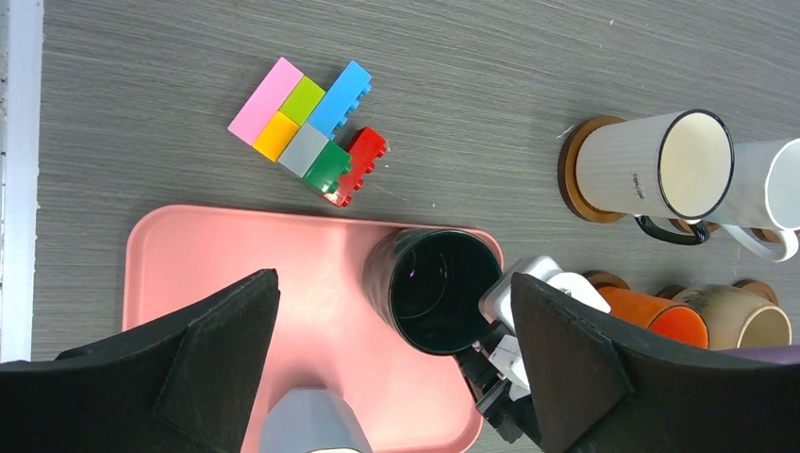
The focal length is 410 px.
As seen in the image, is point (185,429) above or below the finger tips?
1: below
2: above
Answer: 1
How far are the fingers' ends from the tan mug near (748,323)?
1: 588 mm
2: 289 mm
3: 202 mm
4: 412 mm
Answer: 4
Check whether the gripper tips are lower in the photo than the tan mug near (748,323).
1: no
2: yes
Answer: 1
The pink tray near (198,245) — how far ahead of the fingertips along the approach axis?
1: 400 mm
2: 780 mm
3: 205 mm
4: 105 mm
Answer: 4
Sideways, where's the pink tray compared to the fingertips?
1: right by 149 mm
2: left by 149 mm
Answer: 2
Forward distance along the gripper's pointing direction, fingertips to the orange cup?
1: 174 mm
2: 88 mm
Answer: 2
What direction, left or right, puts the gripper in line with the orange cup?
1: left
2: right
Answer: 2
